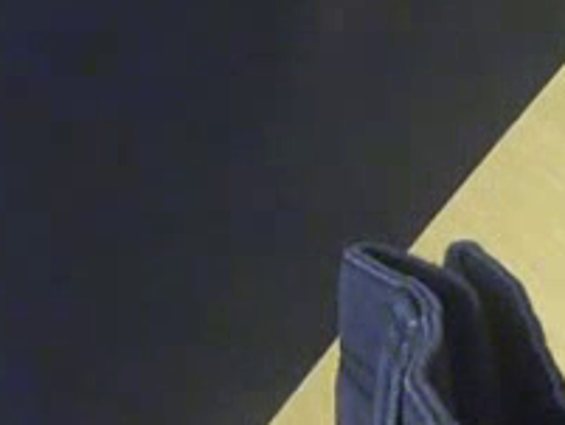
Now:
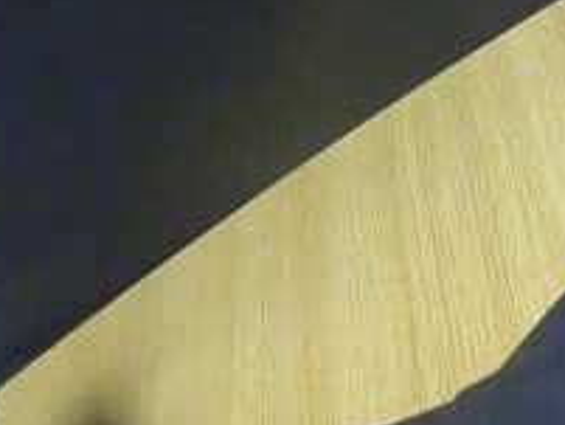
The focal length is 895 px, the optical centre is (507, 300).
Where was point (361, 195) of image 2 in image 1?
out of view
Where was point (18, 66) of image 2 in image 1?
out of view
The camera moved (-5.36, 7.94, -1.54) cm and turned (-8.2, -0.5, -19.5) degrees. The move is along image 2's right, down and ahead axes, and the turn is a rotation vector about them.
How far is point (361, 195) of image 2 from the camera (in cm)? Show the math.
Same point in image 1: out of view, so can't triangulate
Depth by eye ~ 56.0 cm
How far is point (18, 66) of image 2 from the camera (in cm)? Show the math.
Same point in image 1: out of view, so can't triangulate
Depth by eye ~ 45.6 cm
